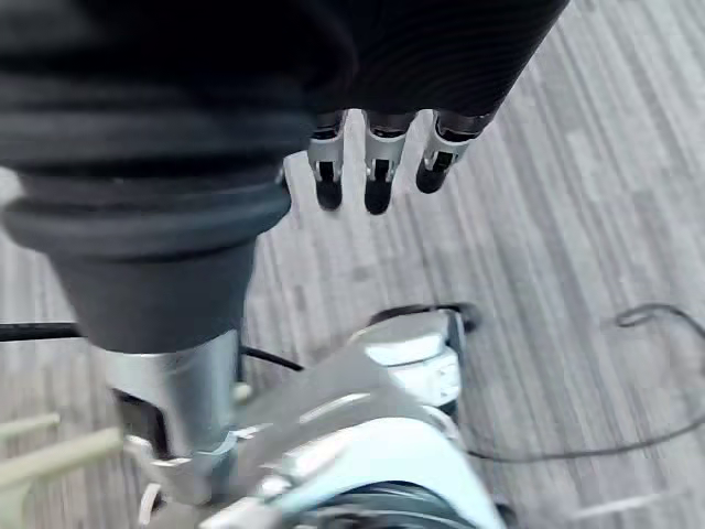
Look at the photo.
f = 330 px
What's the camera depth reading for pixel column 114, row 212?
Pixel column 114, row 212 sits about 0.052 metres away.
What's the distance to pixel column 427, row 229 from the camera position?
Estimated at 0.624 metres.
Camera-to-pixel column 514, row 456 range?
0.522 metres from the camera.
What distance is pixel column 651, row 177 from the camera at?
That's 0.574 metres.
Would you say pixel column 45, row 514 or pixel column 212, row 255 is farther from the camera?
Farther: pixel column 45, row 514
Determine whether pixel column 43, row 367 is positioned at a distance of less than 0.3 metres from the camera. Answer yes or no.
No.
